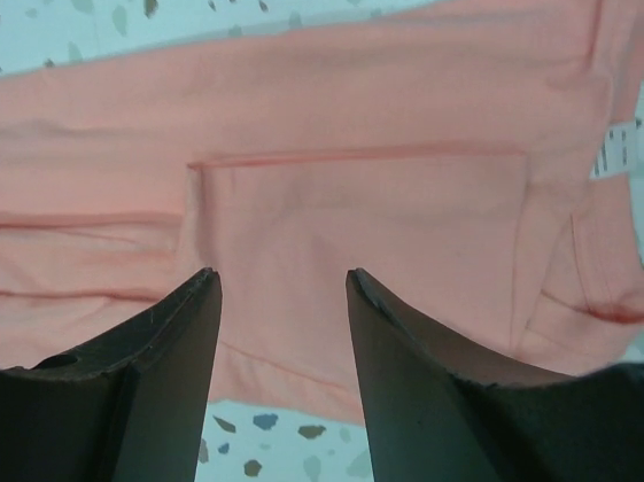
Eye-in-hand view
Operator: Align with the cloth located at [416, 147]: left or right?
1: right
2: left
Robot: 1
Operator: Still short of the cloth after the jaws advance 20 centimetres straight ahead?
1: Yes
2: No
Robot: 2
